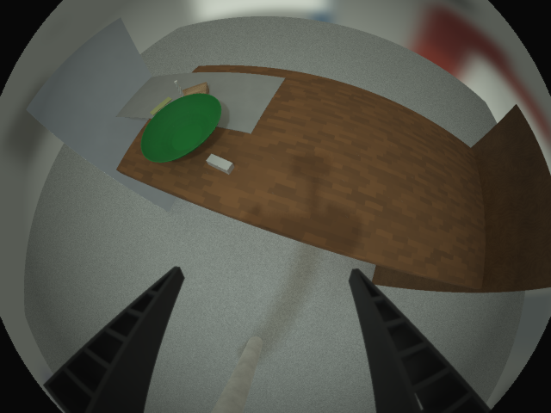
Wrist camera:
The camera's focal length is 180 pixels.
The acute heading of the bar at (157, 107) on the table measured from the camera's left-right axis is 50 deg.
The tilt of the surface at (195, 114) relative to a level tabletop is 34 deg.
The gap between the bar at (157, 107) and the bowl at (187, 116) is 12 centimeters.
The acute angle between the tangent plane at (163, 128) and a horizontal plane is 37 deg.
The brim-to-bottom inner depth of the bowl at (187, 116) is 5 centimeters.
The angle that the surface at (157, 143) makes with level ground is 36 deg.
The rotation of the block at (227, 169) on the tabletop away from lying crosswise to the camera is 29 deg.
